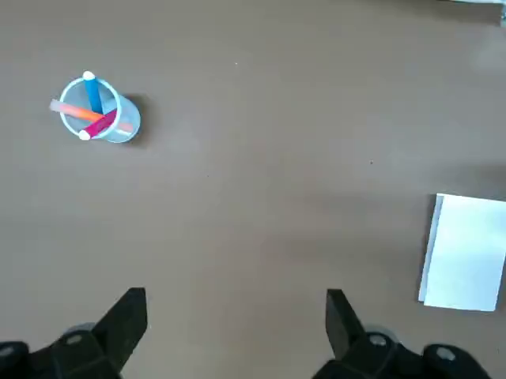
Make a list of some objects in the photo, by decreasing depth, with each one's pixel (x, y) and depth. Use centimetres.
white notebook: [462, 269], 57.5 cm
light blue cup: [75, 93], 47.2 cm
magenta marker: [94, 129], 45.6 cm
orange marker: [57, 106], 44.8 cm
blue marker: [91, 82], 44.6 cm

